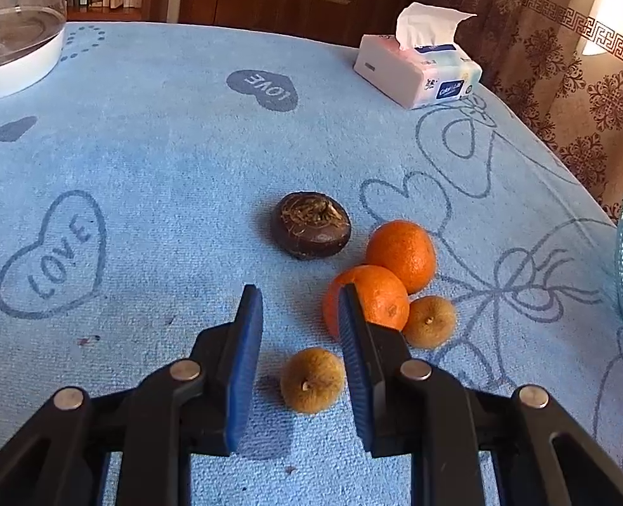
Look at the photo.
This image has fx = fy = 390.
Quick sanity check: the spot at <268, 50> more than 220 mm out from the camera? Yes.
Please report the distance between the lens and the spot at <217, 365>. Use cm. 8.3
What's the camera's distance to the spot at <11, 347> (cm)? 13.0
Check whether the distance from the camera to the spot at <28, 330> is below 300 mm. Yes.
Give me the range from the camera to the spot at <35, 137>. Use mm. 208
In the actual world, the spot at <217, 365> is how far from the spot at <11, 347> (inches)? 4.7
